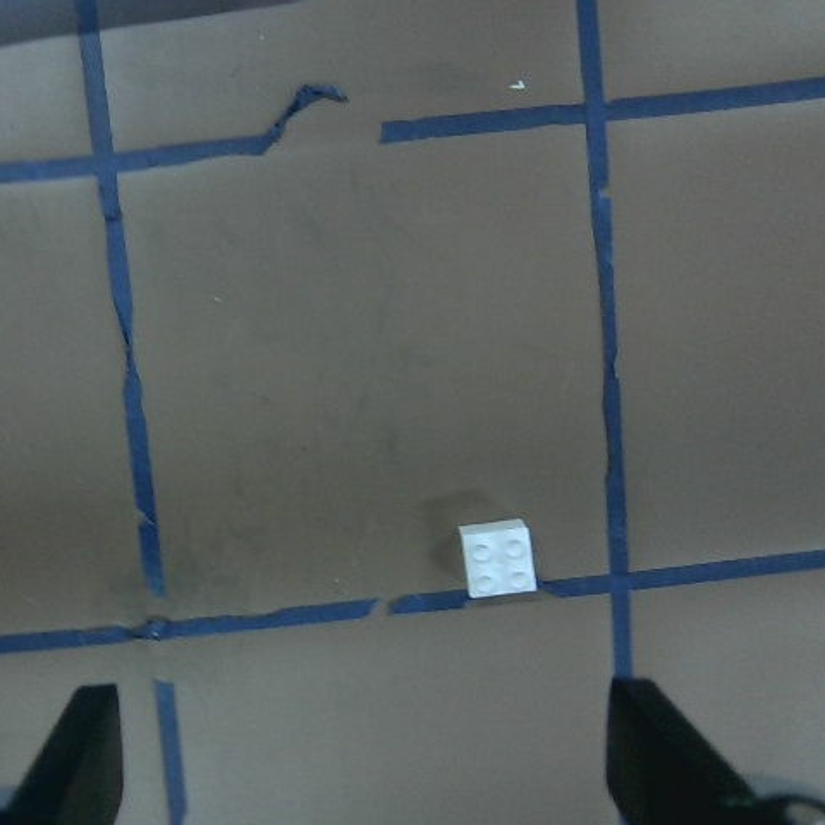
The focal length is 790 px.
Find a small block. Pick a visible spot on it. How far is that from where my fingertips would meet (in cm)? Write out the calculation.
Where the fingertips would meet: at (361, 705), depth ≈ 16.0 cm
Small block: at (502, 557), depth ≈ 38.4 cm
Forward = object depth - fingertip depth = 38.4 - 16.0 = 22.4 cm
Right of the fingertips ≈ 8.3 cm
Down from the fingertips ≈ 1.3 cm
Straight-line distance = √(forward² + right² + down²) = √(22.4² + 8.3² + 1.3²) = 23.9 cm
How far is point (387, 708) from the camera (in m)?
0.414
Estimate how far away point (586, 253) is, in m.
0.392
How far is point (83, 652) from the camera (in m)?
0.409
